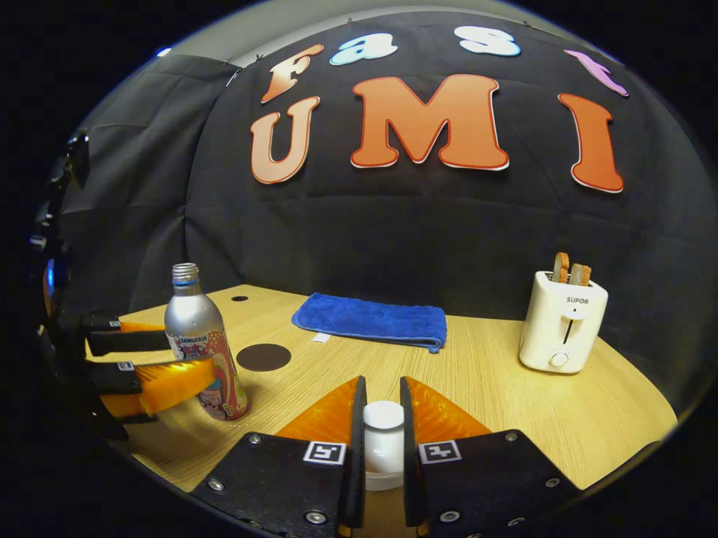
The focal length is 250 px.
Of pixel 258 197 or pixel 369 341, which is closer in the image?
pixel 369 341

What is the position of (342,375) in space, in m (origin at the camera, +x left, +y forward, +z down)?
(0.026, 0.317, 0.177)

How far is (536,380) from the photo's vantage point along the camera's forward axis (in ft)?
0.804

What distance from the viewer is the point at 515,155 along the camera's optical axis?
14.13 inches

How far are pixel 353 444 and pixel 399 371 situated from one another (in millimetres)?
280

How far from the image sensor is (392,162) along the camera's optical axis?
1.587 ft

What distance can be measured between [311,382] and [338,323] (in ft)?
0.627

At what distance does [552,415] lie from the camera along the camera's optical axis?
163 mm

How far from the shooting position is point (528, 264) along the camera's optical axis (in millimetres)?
420

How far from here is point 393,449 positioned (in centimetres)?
7.5

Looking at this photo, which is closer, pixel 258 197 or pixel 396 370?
pixel 396 370

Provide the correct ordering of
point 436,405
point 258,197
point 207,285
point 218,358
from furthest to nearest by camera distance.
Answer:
point 207,285, point 258,197, point 218,358, point 436,405

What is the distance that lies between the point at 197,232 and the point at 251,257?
40.2 cm

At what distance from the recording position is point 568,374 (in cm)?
22.8

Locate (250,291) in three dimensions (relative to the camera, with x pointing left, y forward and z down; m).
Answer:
(0.368, 0.746, 0.082)

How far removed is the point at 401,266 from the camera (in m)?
0.551

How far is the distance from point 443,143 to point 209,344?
0.552 m
